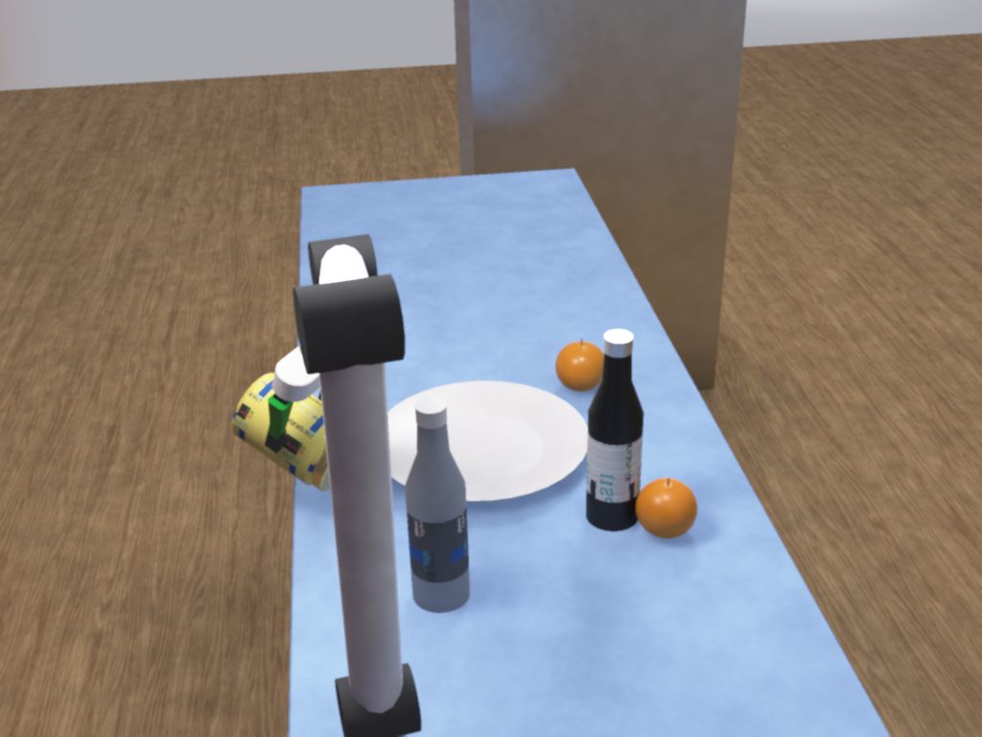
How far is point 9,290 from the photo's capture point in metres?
3.500

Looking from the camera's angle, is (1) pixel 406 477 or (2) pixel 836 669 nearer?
(2) pixel 836 669

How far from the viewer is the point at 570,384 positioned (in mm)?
1541

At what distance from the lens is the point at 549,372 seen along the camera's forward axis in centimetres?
161.1

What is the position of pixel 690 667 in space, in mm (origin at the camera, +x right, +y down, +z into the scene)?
(192, 286, 1120)

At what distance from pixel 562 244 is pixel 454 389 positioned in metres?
0.530

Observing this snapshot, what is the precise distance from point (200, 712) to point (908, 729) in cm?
120.1

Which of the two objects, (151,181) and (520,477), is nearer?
(520,477)

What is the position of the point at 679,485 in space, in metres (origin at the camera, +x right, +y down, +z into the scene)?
(0.205, 0.127, 1.274)

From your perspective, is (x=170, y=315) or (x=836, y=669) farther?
(x=170, y=315)

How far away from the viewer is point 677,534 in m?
1.270

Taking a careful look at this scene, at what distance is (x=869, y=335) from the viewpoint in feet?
10.293

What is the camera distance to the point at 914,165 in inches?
166.65

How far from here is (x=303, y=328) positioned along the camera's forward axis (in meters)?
0.692

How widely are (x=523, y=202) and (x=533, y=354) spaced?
0.574 m

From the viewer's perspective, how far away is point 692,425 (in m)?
1.487

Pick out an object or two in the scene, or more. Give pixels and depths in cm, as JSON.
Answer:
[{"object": "bottle", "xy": [436, 515], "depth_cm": 113.3}]

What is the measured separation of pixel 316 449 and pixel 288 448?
3.4cm
